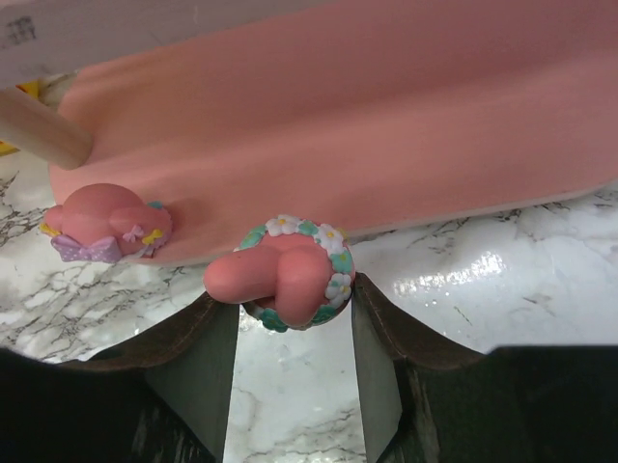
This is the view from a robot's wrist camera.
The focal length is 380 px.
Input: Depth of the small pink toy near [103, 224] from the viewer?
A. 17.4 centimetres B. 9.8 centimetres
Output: A
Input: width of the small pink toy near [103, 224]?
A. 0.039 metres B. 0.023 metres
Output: A
